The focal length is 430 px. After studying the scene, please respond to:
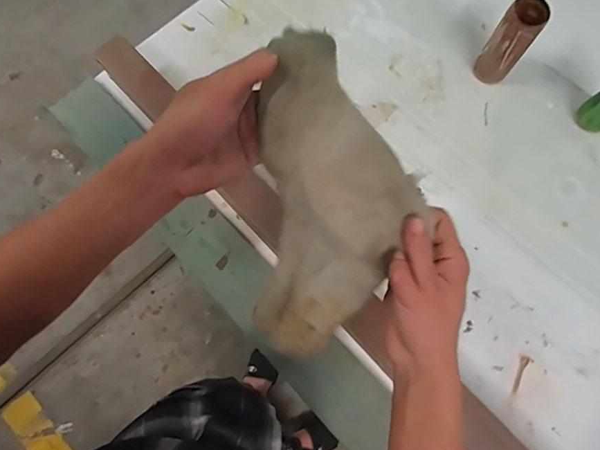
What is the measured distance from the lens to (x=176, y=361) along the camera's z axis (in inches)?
55.61

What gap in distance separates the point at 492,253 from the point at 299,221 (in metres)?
0.473

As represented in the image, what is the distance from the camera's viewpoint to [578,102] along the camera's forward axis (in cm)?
79.0

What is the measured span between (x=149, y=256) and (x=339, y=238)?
48.78 inches

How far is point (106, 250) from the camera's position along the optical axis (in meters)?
0.337

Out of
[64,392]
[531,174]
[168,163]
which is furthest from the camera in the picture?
[64,392]

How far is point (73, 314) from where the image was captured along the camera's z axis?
1.413 metres

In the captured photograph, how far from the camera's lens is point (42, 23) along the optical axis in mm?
1746

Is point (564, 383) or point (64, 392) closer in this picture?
point (564, 383)

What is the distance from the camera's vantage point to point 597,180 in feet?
2.528

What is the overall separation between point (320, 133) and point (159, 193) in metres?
0.129

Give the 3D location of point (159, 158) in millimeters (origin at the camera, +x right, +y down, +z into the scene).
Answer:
(-101, -48, 306)

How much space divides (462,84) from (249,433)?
69.6 cm

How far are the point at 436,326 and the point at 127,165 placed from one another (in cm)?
25.2

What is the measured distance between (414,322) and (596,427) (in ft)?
1.830

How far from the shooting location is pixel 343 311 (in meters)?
0.377

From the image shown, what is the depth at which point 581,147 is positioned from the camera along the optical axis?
2.561 ft

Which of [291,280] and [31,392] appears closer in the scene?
[291,280]

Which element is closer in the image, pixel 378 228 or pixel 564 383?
pixel 378 228

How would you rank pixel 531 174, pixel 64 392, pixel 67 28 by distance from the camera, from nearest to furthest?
pixel 531 174, pixel 64 392, pixel 67 28

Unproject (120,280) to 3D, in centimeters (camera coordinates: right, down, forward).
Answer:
(-60.6, 18.8, 143.9)

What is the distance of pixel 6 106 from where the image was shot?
1.619m

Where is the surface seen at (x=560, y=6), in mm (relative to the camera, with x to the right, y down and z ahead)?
(532, -445, 874)
